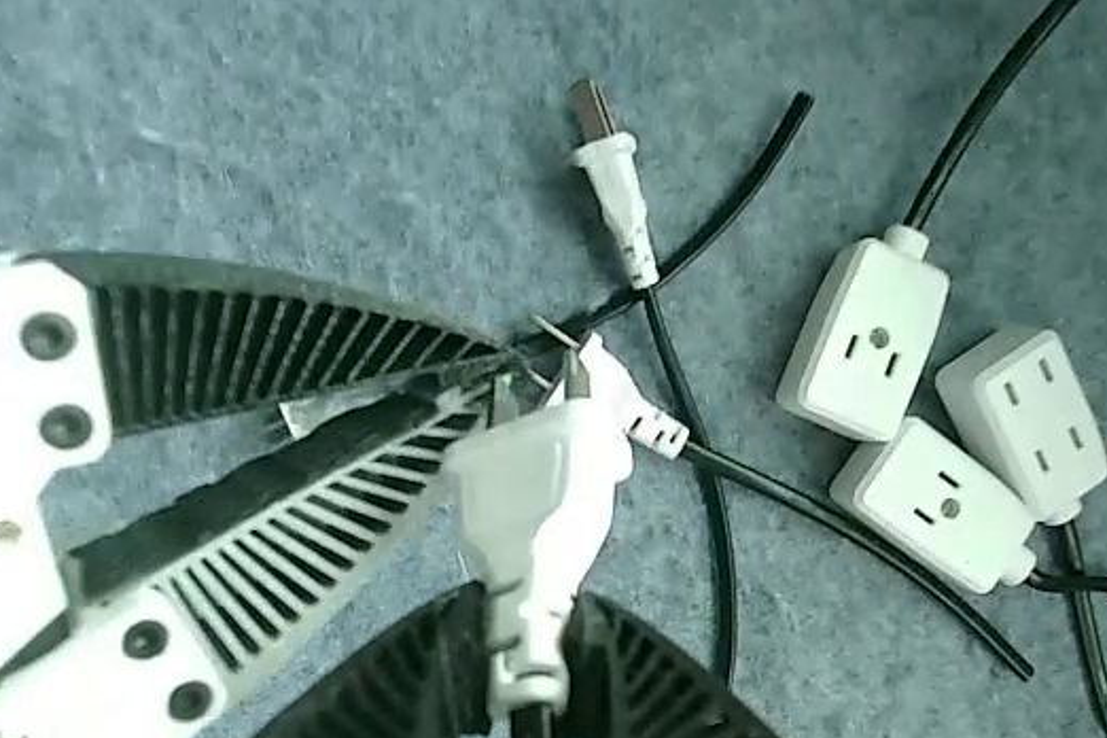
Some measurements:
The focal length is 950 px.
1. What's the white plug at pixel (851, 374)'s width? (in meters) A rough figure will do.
approx. 0.03 meters
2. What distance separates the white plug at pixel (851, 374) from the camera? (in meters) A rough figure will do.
approx. 0.25 meters
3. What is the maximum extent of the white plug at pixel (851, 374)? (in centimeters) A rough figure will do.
approx. 6 centimeters
